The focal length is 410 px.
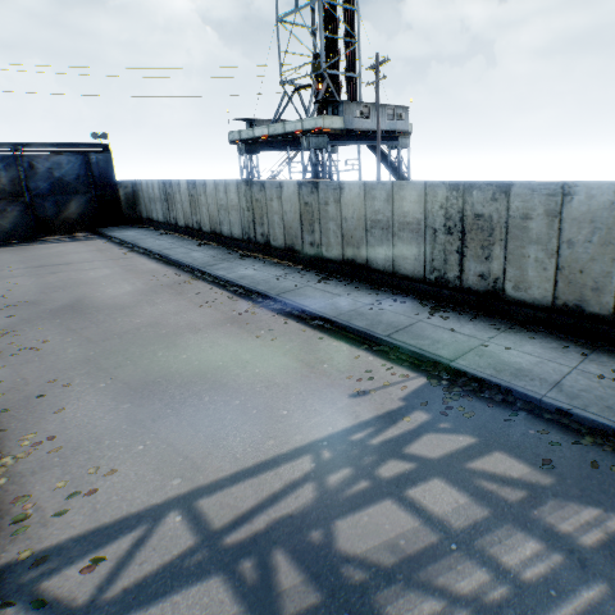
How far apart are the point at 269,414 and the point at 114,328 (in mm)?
6729

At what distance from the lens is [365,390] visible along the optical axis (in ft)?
26.0

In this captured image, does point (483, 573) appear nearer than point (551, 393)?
Yes

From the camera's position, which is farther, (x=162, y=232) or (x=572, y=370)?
(x=162, y=232)

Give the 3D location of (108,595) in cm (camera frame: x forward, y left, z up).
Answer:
(472, 201, -293)

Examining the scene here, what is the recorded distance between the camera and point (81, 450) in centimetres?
706

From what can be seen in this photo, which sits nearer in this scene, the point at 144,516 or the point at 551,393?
the point at 144,516

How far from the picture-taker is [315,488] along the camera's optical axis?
574 centimetres

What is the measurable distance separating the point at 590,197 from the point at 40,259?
24.6 metres

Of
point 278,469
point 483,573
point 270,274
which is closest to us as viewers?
point 483,573

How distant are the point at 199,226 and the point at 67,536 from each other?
20.4 meters

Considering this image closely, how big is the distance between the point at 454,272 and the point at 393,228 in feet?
7.94

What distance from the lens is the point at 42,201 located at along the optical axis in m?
29.8

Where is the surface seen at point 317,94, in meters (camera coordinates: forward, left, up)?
(32.77, -0.89, 17.77)

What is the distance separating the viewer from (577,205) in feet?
26.3

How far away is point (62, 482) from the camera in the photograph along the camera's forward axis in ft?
21.0

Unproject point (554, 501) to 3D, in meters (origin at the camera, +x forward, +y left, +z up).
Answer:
(5.08, -3.12, -2.43)

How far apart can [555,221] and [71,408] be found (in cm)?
1053

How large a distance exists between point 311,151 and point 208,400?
2338 cm

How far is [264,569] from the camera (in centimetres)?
475

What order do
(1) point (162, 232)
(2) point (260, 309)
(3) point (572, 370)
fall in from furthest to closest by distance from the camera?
1. (1) point (162, 232)
2. (2) point (260, 309)
3. (3) point (572, 370)

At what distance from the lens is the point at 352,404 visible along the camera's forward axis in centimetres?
752

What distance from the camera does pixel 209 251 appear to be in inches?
824
